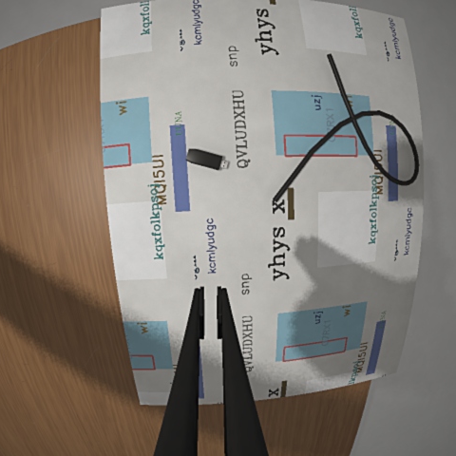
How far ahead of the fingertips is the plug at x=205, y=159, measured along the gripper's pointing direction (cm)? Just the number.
18.4
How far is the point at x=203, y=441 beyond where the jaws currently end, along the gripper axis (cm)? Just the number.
4.6
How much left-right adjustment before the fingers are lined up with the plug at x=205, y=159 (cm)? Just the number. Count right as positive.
-0.4
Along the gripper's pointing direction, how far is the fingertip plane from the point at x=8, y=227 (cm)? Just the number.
16.3
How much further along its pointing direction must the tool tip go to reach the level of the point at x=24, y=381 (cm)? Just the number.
7.6
